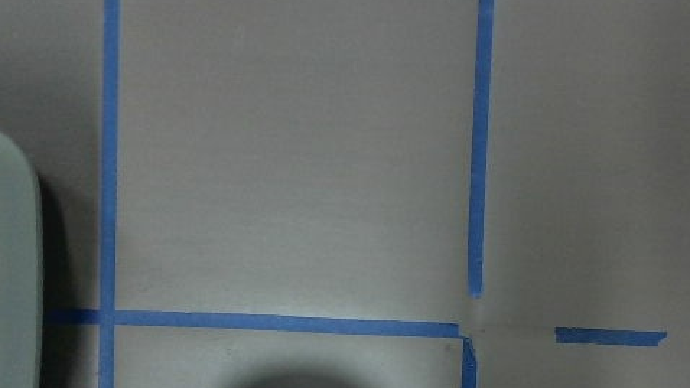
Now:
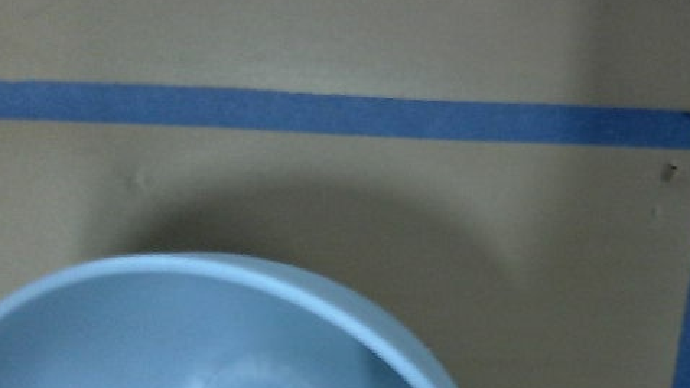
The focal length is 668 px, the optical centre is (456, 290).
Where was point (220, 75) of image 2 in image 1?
[269, 310]
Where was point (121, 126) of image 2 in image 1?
[228, 329]
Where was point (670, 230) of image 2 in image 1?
[450, 370]
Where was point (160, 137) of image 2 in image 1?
[243, 333]
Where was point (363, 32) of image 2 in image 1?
[325, 294]
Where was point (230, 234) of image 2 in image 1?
[267, 372]
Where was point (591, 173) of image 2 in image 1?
[416, 347]
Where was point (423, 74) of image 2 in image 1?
[348, 309]
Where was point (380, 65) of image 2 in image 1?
[331, 306]
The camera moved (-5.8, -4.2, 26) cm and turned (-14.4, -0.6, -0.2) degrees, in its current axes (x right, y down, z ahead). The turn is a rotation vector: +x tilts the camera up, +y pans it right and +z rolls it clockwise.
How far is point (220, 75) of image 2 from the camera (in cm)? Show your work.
Same point in image 1: (269, 310)
Lens distortion: small
Without the rotation = (269, 310) rotated by (14.4, 0.6, 0.2) degrees = (272, 139)
Shift in y = 139 - 75 = 64 px
Pixels from centre = 139 - 290 = -151 px
Depth = (focal length * move down - pixels from centre * move ahead) / shift = (668 * (-4.2) - (-151) * 26) / 64 = (-2805.6 - (-3926)) / 64 = 1120.4 / 64 = 17.5 cm
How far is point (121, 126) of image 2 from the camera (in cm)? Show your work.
Same point in image 1: (228, 329)
Lens distortion: small
Without the rotation = (228, 329) rotated by (14.4, 0.6, 0.2) degrees = (232, 159)
Shift in x = 232 - 121 = 111 px
Pixels from centre = 232 - 456 = -224 px
Depth = (focal length * move right - pixels from centre * move ahead) / shift = (668 * (-5.8) - (-224) * 26) / 111 = (-3874.4 - (-5824)) / 111 = 1949.6 / 111 = 17.6 cm
